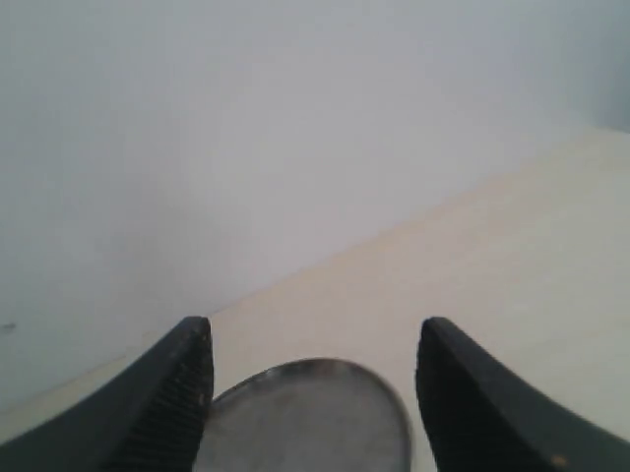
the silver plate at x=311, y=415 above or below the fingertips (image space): below
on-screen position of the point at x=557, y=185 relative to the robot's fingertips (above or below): above
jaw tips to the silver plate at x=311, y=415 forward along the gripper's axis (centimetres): 25.1
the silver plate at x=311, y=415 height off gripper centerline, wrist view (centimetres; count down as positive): 25.1
